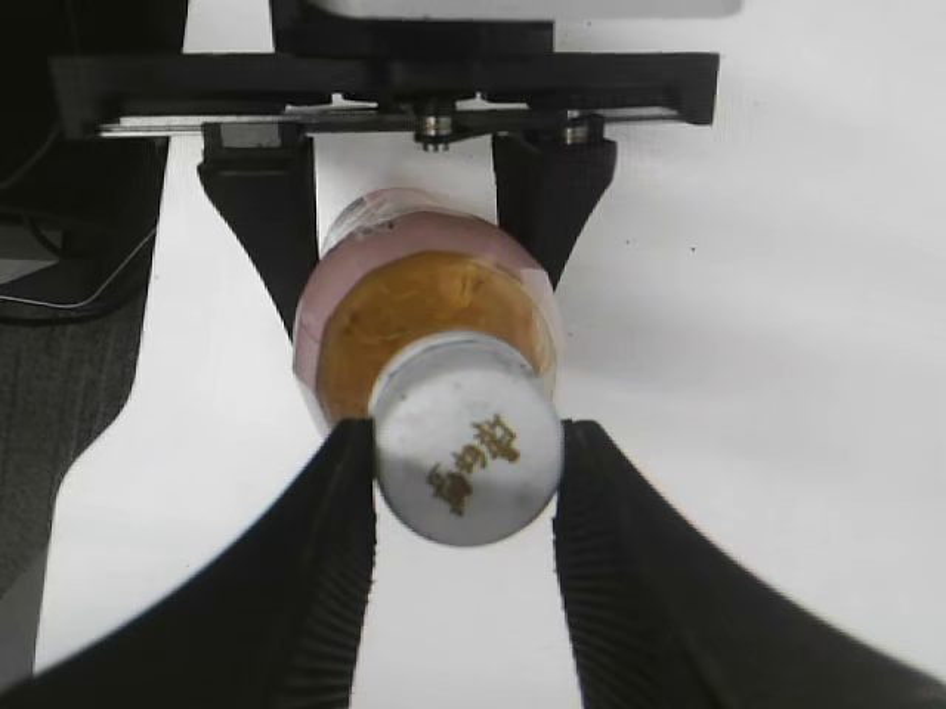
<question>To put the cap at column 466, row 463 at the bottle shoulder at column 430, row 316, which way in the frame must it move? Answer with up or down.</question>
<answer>up</answer>
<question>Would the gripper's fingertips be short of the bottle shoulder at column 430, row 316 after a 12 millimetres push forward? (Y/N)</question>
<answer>Y</answer>
